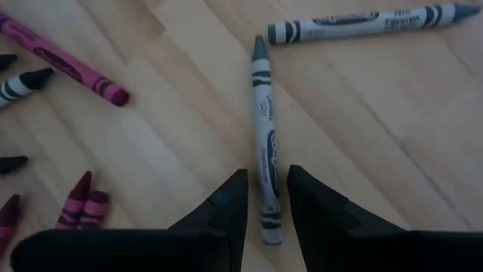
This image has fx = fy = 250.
Prompt: If I wanted my jaws lined up with the magenta crayon @ (64, 64), how far would I slide sideways?
Response: 9.4 cm to the left

Prompt: If I wanted my jaws lined up with the grey crayon @ (264, 129), how far would I slide sideways?
Response: 0.2 cm to the left

